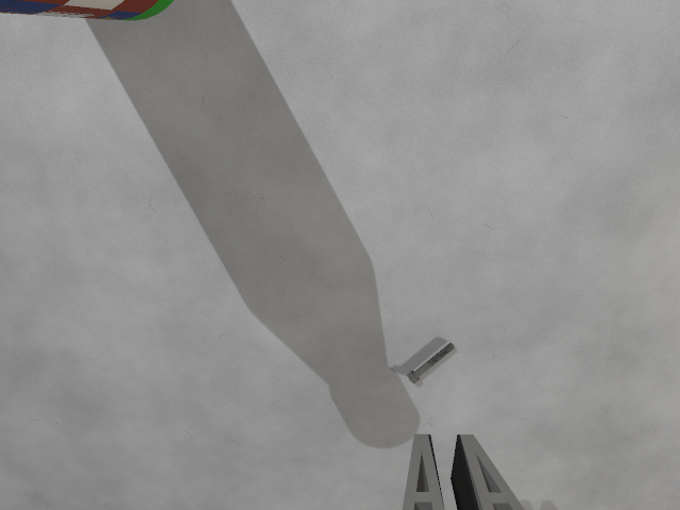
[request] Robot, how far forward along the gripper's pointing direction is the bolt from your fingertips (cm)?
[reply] 11.6 centimetres.
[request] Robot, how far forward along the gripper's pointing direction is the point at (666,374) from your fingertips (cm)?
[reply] 12.0 centimetres.
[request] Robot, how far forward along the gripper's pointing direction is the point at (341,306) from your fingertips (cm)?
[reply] 12.1 centimetres.
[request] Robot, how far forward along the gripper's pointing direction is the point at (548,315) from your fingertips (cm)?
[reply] 12.2 centimetres.
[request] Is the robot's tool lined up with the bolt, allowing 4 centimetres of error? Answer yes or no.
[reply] No.
